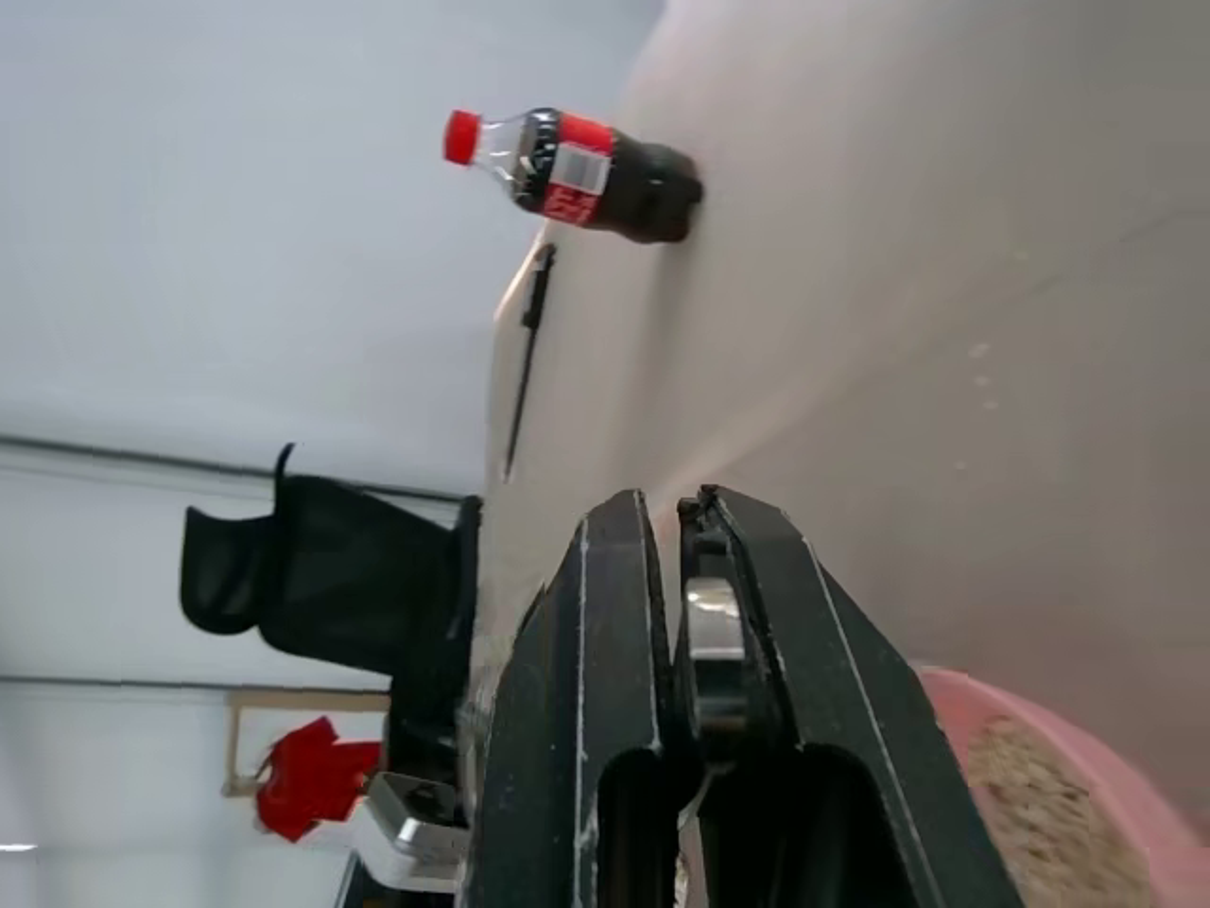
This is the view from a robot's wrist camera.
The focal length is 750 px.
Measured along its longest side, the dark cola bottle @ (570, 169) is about 151 mm.
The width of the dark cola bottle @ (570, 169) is 57 mm.
